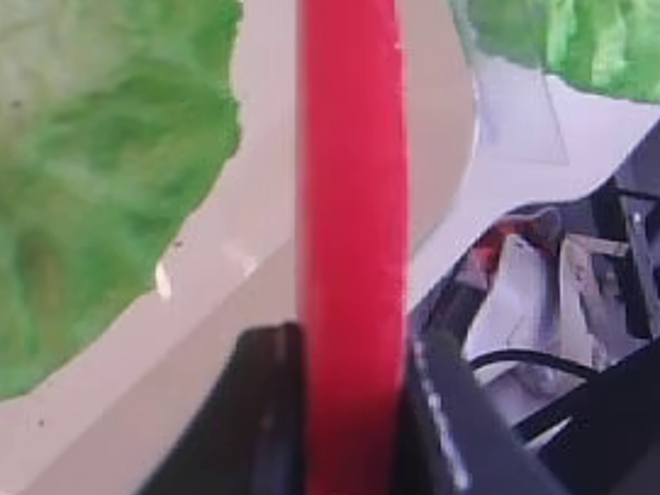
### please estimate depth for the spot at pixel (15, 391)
19cm

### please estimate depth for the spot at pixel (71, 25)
20cm

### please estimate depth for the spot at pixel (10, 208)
19cm

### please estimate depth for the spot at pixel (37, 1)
19cm

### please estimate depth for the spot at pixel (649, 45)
31cm

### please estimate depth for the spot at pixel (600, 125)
37cm

